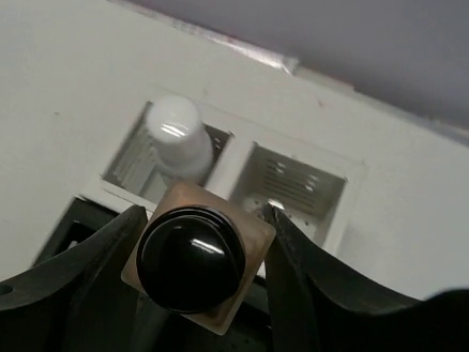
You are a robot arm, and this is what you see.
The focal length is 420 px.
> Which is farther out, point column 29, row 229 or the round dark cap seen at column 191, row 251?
Point column 29, row 229.
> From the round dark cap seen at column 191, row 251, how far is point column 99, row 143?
38.6cm.
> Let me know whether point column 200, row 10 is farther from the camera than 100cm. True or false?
False.
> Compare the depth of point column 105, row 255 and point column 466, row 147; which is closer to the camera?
Point column 105, row 255.
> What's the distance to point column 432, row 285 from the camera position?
40.7cm.
